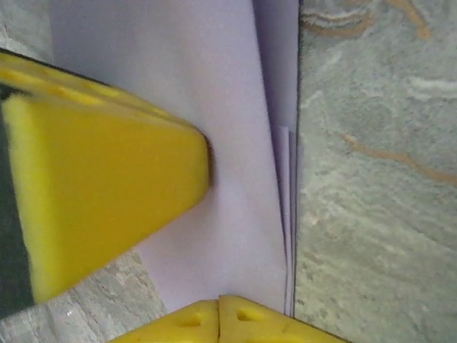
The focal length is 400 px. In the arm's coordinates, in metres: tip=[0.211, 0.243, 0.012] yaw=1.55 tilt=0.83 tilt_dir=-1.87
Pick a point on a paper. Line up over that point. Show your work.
Paper: pixel (163, 46)
Where the gripper would land: (227, 314)
Gap right in the picture ≈ -0.017 m
Gap up in the picture ≈ 0.063 m
Picture right, in the arm's axes = (cos(yaw), sin(yaw)) = (cos(1.55), sin(1.55)) = (0.021, 1.000)
Picture up, in the arm's axes = (-sin(yaw), cos(yaw)) = (-1.000, 0.021)
Move = gap right × picture right + gap up × picture up = -0.017 × (0.021, 1.000) + 0.063 × (-1.000, 0.021) = (-0.063, -0.016) m
Target = tip + move = (0.211, 0.243) + (-0.063, -0.016) = (0.148, 0.227) m
Distance to move = √((-0.063)² + (-0.016)²) = 0.065 m
Lined up before moving (within 0.02 m)? 0.065 ≥ 0.02, so no
